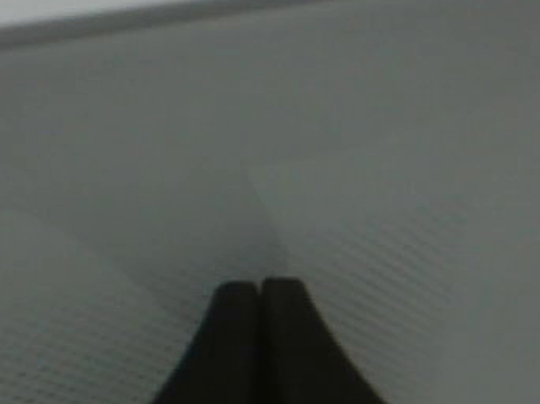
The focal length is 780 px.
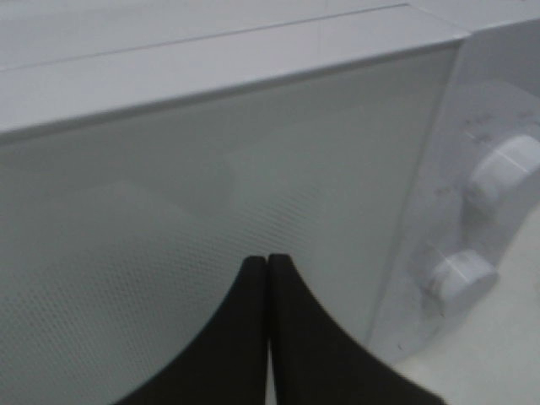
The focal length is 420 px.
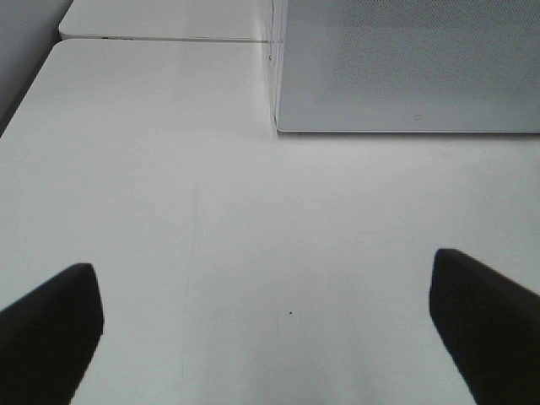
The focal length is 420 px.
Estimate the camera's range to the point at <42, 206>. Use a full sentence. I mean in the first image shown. By my estimate, the point at <42, 206> is 104 mm from the camera.
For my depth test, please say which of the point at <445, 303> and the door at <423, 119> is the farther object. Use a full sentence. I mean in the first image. Given the point at <445, 303> and the door at <423, 119>, the farther one from the lens is the point at <445, 303>.
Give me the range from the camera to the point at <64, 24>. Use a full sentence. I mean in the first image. Measured from the camera, the point at <64, 24> is 92 mm away.
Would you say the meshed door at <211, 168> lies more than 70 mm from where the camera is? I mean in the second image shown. Yes
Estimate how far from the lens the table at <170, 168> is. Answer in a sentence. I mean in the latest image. The distance from the camera to the table at <170, 168> comes out to 500 mm.
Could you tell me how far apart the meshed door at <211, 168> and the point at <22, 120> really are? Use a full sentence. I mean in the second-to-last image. The actual distance between the meshed door at <211, 168> and the point at <22, 120> is close to 46 mm.
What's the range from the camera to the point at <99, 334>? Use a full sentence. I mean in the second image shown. From the lens, the point at <99, 334> is about 133 mm away.
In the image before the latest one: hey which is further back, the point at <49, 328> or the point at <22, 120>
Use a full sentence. Between the point at <49, 328> and the point at <22, 120>, the one lying at greater depth is the point at <49, 328>.
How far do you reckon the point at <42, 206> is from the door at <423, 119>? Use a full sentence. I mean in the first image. The vector from the point at <42, 206> to the door at <423, 119> has a length of 58 mm.
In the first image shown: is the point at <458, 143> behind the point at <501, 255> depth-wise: No
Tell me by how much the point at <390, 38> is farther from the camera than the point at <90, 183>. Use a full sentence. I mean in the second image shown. Depth-wise, the point at <390, 38> exceeds the point at <90, 183> by 26 mm.
